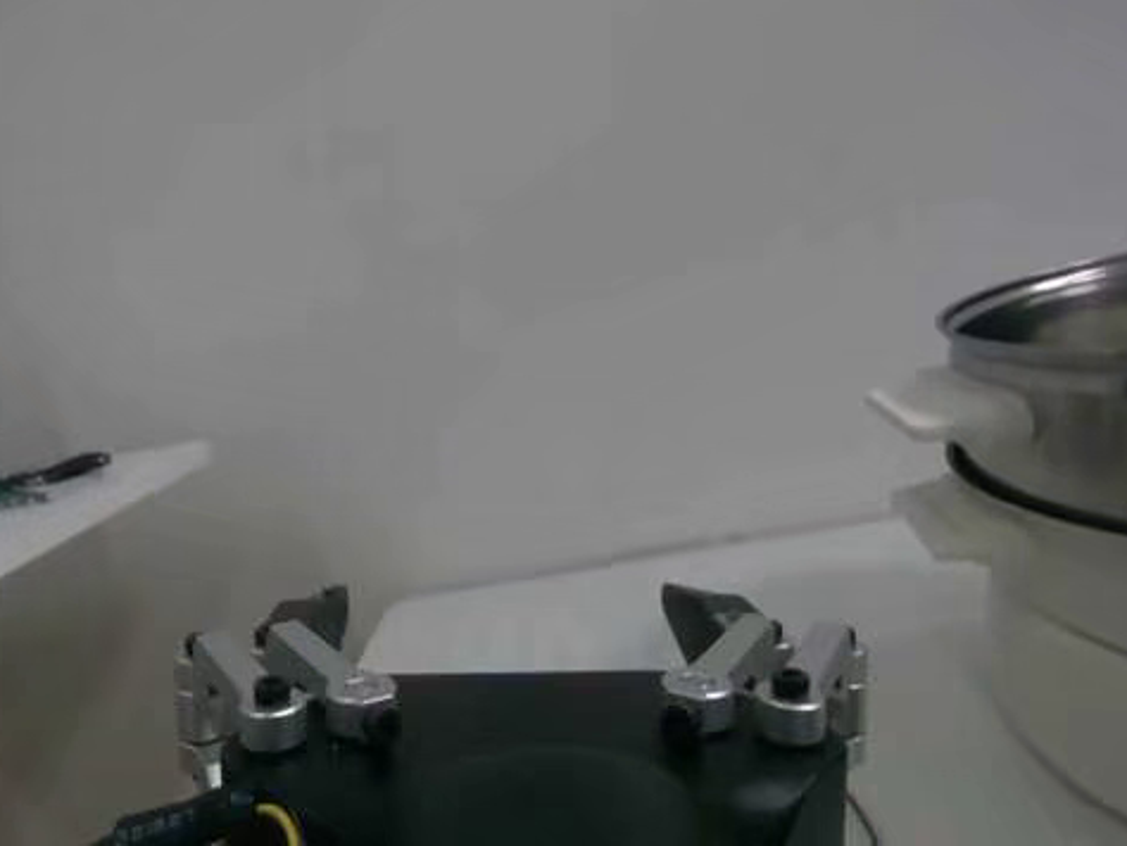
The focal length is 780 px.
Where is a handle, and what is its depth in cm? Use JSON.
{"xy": [942, 407], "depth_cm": 34.6}
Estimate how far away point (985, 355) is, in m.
0.337
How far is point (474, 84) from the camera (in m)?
0.678
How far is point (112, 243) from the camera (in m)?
0.762
